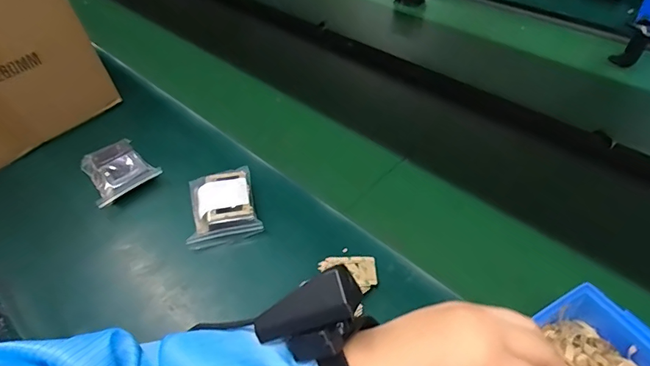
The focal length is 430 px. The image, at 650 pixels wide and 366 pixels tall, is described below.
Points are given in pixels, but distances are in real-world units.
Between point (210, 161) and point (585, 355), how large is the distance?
1.632ft

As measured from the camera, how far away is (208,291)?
0.492 meters

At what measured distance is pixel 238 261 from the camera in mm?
511

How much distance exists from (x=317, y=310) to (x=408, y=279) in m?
0.230

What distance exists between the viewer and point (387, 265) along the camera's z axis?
0.489m

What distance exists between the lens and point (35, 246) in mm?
574

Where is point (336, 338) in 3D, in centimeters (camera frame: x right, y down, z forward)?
(0.7, 9.7, 26.9)

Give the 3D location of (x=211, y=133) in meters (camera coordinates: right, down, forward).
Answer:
(-0.166, -0.072, 0.637)

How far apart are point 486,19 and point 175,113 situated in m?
0.646

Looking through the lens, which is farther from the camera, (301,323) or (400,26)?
(400,26)

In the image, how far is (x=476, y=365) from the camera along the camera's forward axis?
240 mm

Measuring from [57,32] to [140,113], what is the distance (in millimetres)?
166

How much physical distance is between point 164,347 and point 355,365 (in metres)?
0.148

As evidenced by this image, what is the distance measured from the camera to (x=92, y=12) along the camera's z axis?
3.484 ft

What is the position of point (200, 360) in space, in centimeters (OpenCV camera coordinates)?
(-8.5, 12.2, 29.8)

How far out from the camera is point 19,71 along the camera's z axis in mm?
616

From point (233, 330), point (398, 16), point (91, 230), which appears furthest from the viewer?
point (398, 16)

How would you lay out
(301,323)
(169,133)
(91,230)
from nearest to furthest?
1. (301,323)
2. (91,230)
3. (169,133)

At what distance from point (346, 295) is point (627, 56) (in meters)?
0.738

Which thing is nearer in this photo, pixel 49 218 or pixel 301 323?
pixel 301 323

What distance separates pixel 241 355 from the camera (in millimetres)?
289

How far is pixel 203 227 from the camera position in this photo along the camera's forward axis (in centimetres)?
52.7

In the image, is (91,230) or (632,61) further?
(632,61)
